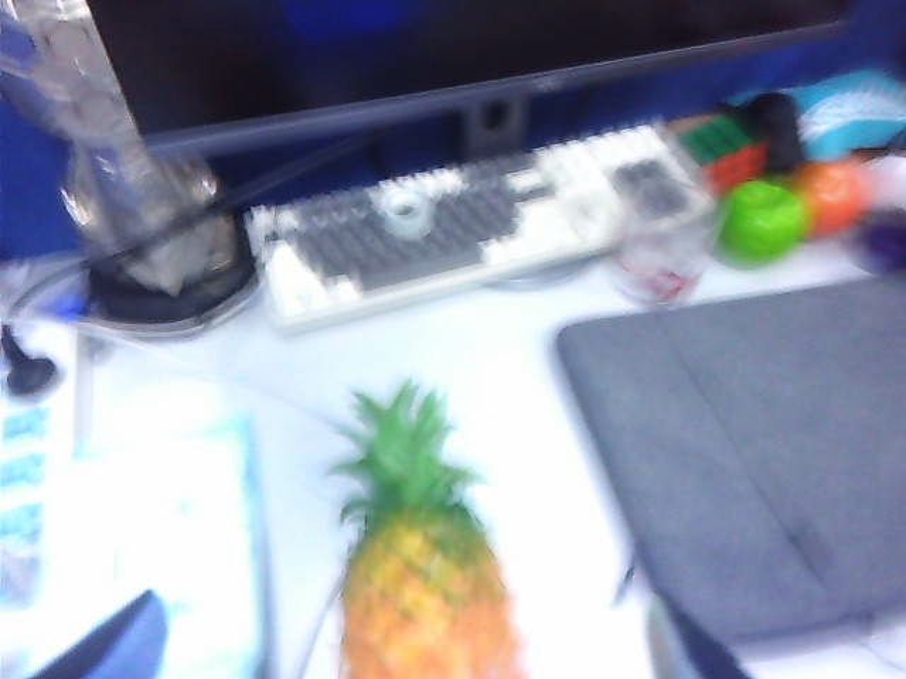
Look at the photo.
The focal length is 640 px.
Input: From the spot where the gripper fingertips meet, where is the pineapple? I want three numbers in inches, along the camera axes x right, y down, z forward.
Output: -0.4, 3.5, 8.5
Input: what's the x/y/z offset of the monitor from the fingertips in inches? camera axes: x right, y down, z forward
Output: -6.1, -8.5, 13.3
